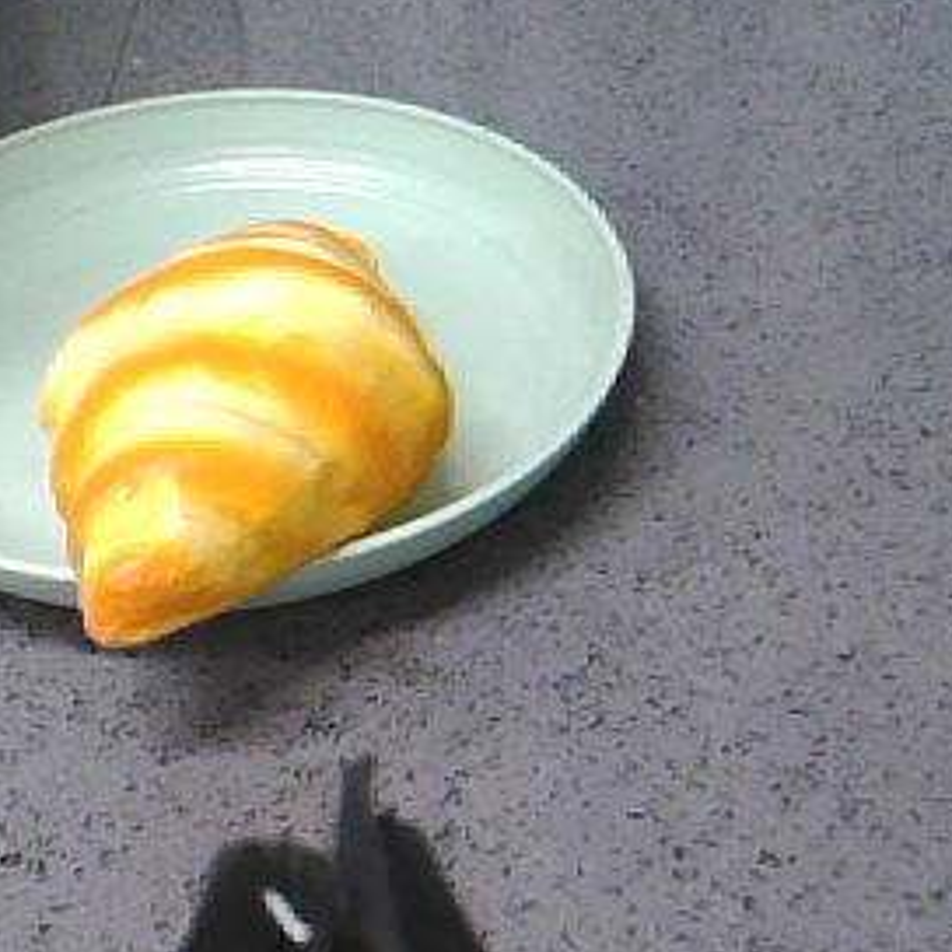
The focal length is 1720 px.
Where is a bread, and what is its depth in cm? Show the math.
Location: (246, 407)
Edges: (64, 511), (408, 314)
Size in pixels = √((408 - 64)² + (511 - 314)²) = 396 px
True size ≈ 7.7 cm
Distance = focal length · true size / size in pixels = 1720 · 7.7 / 396 = 33.4 cm
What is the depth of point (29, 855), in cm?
31.6
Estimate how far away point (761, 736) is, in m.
0.326
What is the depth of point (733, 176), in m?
0.477
